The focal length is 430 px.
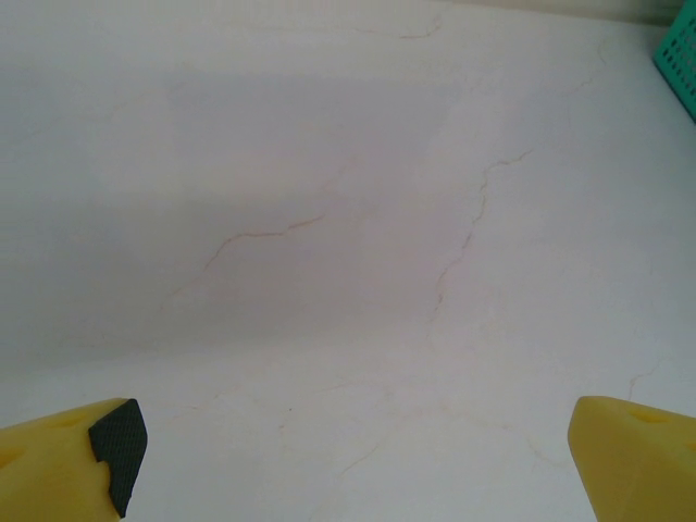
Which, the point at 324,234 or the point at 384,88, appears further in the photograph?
the point at 384,88

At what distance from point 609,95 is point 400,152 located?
292mm

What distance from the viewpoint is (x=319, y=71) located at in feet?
1.275

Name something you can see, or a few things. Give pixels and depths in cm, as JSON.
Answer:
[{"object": "teal basket", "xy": [680, 60], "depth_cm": 49.9}]

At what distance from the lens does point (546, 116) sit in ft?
1.436

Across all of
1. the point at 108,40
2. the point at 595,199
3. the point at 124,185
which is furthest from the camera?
the point at 595,199

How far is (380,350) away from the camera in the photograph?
28.8cm

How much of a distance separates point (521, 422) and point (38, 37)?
46.1 cm

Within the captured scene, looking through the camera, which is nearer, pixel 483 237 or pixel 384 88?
pixel 483 237

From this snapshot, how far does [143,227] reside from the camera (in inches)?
11.25

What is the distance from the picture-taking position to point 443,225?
346 mm

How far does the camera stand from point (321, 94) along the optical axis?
0.377 meters

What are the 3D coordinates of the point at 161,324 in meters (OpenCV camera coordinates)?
(-0.115, 0.040, 0.262)

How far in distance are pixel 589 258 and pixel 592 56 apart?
0.962ft

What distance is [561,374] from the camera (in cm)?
31.2

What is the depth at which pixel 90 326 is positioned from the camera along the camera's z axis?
252 millimetres

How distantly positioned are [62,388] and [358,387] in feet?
0.557

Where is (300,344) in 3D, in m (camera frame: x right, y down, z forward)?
(-0.031, 0.054, 0.277)
